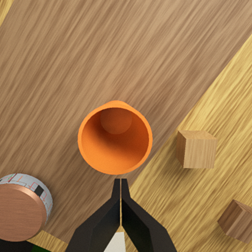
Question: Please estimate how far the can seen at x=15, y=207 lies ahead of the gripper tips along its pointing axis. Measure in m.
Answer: Roughly 0.073 m.

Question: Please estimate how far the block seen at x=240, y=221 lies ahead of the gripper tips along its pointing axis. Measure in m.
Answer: Roughly 0.085 m.

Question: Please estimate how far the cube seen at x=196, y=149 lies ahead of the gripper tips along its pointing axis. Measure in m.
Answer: Roughly 0.074 m.

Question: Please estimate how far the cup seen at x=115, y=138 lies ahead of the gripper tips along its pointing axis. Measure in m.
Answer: Roughly 0.090 m.

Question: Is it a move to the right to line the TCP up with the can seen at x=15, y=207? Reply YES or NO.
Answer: NO.

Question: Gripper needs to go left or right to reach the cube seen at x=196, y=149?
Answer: Right.

